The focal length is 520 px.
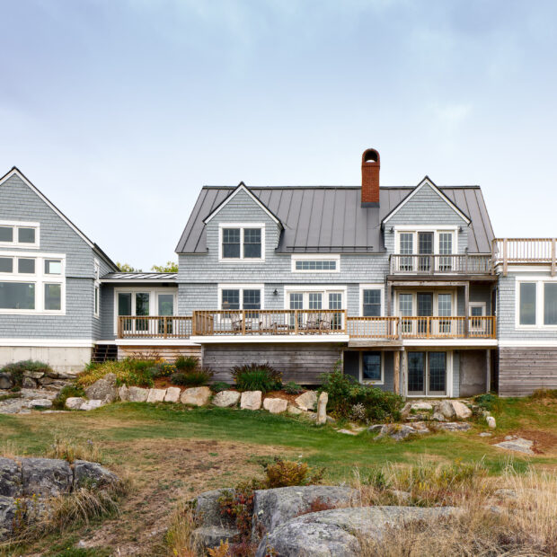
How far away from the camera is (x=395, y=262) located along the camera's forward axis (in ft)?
74.5

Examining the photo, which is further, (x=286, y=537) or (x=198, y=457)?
(x=198, y=457)

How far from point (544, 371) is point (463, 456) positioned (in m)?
10.2

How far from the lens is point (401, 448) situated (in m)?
13.6

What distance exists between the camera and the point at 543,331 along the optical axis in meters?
20.9

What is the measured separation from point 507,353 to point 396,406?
5.80 meters

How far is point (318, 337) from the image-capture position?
2017cm

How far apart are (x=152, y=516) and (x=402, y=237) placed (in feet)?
58.6

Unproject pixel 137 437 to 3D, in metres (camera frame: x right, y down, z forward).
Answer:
(-3.58, 4.03, 13.24)

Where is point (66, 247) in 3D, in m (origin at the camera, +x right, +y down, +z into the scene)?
(-9.33, -1.36, 23.02)

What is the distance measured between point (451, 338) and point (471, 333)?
42.3 inches

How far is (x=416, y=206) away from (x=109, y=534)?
19.1 m

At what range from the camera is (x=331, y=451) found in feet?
42.9

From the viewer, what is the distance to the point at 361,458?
12.1 metres

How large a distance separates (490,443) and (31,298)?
18.8 metres

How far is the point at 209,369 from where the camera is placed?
827 inches

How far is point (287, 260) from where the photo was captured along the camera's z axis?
2344cm

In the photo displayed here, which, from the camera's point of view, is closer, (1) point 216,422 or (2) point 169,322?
(1) point 216,422

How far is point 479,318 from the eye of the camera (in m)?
21.5

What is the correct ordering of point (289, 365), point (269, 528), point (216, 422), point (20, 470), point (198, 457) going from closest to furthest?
point (269, 528), point (20, 470), point (198, 457), point (216, 422), point (289, 365)

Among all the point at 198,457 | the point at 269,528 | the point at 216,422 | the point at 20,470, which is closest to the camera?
the point at 269,528

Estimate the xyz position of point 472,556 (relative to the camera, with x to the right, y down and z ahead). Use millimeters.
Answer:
(1903, 2733, 5148)

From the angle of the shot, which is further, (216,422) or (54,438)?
(216,422)
